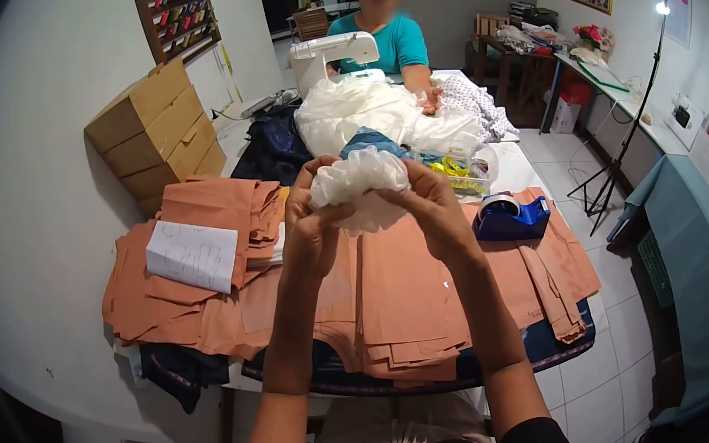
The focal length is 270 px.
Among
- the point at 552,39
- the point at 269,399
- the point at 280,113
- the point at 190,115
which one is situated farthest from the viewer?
the point at 552,39

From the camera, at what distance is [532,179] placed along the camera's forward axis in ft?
1.98

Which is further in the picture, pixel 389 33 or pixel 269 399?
pixel 389 33

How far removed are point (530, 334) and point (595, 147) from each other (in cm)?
191.0

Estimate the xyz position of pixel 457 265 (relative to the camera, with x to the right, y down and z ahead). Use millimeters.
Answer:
(110, 49, 272)

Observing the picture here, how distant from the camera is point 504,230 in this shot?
1.613 feet

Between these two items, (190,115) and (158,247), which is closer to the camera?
(158,247)

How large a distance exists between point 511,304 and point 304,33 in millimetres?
3683

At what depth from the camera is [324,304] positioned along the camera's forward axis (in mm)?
488

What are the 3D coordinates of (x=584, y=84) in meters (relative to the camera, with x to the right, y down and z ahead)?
(1.754, -1.028, 1.267)

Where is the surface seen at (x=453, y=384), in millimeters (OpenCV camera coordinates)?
(163, 280, 370)

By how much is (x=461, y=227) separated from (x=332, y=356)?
0.32 m

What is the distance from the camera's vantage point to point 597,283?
385mm

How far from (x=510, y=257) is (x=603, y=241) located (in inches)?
57.45

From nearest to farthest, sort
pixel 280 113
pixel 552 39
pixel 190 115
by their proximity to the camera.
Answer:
pixel 190 115
pixel 280 113
pixel 552 39

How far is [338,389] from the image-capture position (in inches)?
15.51

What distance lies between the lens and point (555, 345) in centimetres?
34.6

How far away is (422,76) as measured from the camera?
893 mm

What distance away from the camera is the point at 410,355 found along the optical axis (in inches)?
15.21

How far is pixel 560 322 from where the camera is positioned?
36.2 cm

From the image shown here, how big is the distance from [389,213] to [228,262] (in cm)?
36.8

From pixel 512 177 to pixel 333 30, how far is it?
3.239 ft

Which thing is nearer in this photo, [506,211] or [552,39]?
[506,211]
